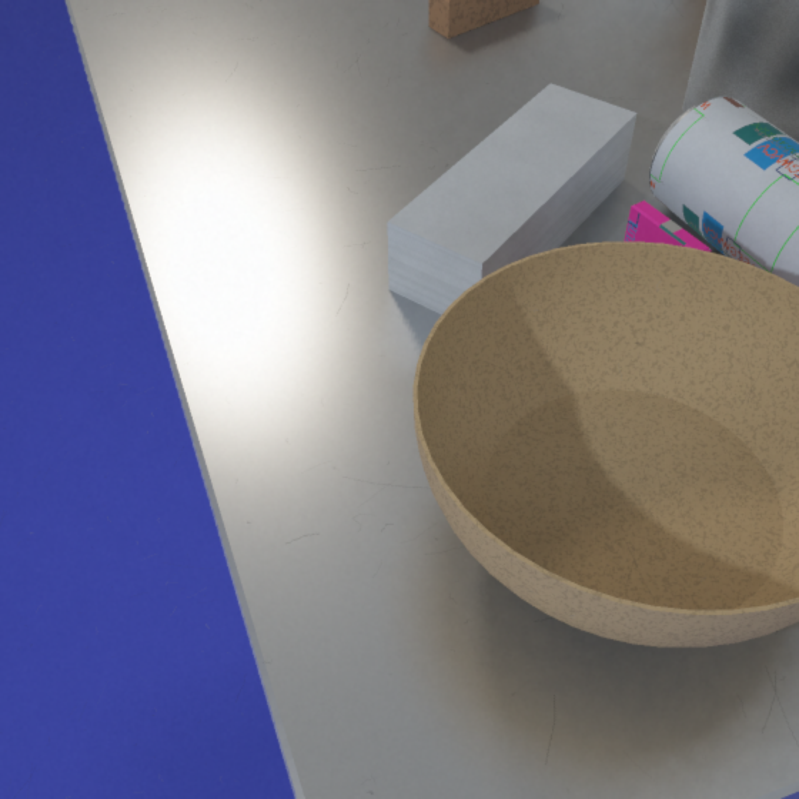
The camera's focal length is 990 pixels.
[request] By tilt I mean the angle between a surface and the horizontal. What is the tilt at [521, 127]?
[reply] about 0°
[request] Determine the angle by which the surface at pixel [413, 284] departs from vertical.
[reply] about 0°
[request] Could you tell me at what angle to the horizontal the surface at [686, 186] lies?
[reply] about 80°
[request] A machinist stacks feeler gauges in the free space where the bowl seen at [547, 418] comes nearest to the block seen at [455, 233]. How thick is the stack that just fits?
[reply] about 3 cm
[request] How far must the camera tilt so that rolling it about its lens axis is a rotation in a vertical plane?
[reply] about 48°
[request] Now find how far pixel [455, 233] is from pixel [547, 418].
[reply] about 8 cm
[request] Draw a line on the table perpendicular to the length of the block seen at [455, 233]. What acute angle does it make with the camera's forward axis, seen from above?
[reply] about 54°
